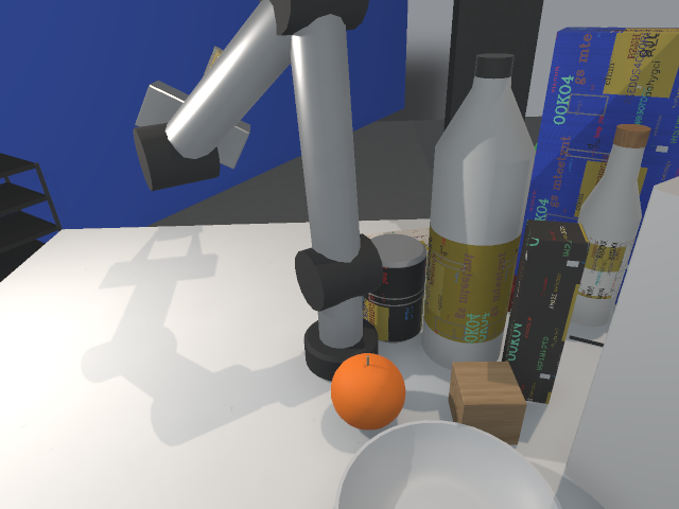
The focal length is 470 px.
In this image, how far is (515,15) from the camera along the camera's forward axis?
2.527 metres

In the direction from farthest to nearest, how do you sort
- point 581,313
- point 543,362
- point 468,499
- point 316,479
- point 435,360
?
point 581,313, point 435,360, point 543,362, point 316,479, point 468,499

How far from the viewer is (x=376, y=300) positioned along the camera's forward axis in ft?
1.720

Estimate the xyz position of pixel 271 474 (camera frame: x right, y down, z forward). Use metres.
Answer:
(-0.059, 0.190, 0.406)

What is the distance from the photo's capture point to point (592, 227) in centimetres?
51.5

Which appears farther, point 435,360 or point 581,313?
point 581,313

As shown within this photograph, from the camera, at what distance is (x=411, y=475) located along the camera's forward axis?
1.292ft

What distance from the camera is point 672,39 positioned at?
0.458 m

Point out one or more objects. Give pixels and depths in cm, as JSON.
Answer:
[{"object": "block", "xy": [487, 399], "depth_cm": 40.3}, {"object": "bottle", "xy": [476, 218], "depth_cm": 41.8}, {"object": "box", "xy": [543, 303], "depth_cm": 41.0}]

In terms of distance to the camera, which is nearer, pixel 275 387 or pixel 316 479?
pixel 316 479

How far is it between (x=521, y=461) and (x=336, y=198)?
0.869 feet

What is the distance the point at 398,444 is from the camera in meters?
0.403

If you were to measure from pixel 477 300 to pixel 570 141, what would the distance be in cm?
23.7

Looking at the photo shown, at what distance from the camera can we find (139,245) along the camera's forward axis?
2.585 ft

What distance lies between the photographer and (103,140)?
2.477 meters

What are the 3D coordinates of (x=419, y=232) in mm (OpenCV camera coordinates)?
(122, -33, 715)

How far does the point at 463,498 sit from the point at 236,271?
0.447 m

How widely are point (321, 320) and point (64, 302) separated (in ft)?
1.295
